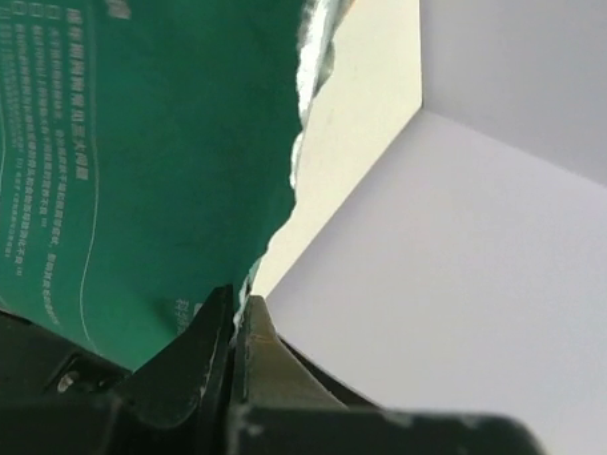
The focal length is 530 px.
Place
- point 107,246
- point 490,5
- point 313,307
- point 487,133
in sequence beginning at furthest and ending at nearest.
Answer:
1. point 487,133
2. point 313,307
3. point 490,5
4. point 107,246

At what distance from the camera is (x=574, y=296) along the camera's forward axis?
92.3 centimetres

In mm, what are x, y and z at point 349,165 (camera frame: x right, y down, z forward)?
(83, -115, 989)

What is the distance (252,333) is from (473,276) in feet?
3.036

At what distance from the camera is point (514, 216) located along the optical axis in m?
1.004

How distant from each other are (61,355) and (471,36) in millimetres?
797

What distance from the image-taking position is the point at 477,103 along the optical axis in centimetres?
102.9

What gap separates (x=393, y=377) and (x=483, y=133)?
0.521m

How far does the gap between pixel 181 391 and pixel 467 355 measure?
91.2 centimetres

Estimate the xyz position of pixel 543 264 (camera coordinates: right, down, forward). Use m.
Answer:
(0.421, 0.065, 0.956)

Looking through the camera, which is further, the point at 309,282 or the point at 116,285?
the point at 309,282

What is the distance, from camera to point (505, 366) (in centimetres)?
89.6

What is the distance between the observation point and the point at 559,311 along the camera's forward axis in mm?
917

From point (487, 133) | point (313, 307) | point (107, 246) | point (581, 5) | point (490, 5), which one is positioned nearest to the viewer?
point (107, 246)

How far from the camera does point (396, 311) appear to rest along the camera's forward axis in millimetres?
970

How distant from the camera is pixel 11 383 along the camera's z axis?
56.9cm

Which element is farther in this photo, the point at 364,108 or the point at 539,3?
the point at 364,108

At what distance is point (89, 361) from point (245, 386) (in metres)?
0.649

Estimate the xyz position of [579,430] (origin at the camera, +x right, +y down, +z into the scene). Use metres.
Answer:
(0.424, 0.313, 0.833)

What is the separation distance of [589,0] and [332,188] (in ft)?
1.548

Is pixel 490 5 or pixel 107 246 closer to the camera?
pixel 107 246

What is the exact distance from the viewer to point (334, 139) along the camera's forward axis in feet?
2.928

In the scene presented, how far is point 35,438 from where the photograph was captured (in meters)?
0.030
